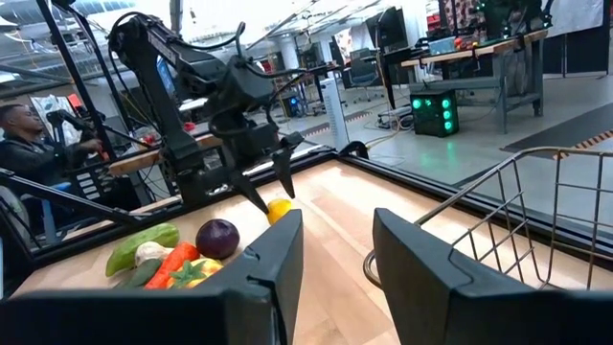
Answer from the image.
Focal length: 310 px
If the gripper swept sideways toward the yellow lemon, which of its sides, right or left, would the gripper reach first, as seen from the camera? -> right
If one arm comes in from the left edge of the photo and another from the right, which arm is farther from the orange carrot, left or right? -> right
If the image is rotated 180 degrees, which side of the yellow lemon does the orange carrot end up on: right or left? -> right
